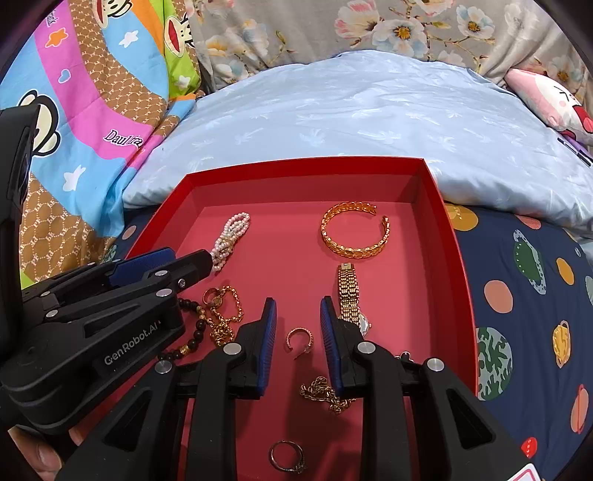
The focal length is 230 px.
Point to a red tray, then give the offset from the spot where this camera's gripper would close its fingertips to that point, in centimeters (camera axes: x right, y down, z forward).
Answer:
[444, 229], offset (9.1, -4.8, -0.8)

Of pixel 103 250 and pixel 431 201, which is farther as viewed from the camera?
pixel 103 250

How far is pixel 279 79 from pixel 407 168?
665mm

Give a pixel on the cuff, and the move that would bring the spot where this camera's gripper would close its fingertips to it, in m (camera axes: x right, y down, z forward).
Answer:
[353,235], offset (0.045, -0.048, 0.056)

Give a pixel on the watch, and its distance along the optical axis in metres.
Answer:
(350, 296), 0.144 metres

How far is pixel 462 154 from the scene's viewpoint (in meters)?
0.19

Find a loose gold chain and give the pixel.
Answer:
(324, 396)

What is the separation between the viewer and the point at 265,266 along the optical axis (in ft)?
0.60

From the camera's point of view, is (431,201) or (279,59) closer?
(431,201)

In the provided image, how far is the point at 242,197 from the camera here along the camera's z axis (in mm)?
233

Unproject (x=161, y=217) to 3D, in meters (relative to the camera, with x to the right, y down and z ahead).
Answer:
(-0.132, -0.031, 0.194)

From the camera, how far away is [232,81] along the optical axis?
2.582ft

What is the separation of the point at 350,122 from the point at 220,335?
285 mm

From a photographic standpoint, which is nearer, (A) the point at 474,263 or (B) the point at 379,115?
(A) the point at 474,263

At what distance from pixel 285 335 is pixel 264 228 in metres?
0.10

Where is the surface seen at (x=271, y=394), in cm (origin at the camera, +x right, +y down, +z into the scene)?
(-1.6, 8.8, 11.9)

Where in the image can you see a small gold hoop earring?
[299, 339]

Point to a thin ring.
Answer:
(287, 457)

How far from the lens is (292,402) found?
0.374 ft

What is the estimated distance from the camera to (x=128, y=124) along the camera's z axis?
0.35 metres

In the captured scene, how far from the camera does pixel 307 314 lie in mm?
151

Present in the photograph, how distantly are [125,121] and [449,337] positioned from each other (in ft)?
2.07

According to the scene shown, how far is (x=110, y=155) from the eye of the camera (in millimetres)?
307
